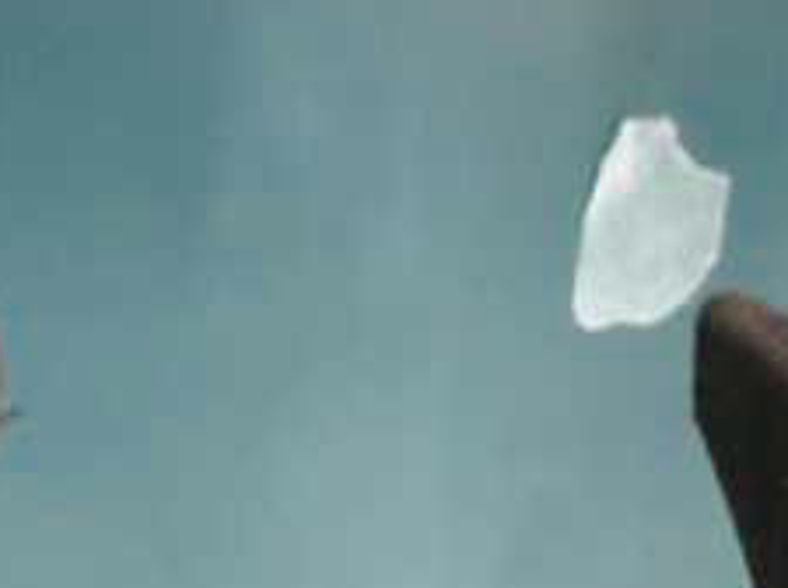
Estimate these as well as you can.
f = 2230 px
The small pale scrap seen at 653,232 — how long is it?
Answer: 1.7 centimeters
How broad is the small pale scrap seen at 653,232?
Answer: 1.2 centimeters
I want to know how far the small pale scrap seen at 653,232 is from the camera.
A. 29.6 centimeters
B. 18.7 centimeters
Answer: B.
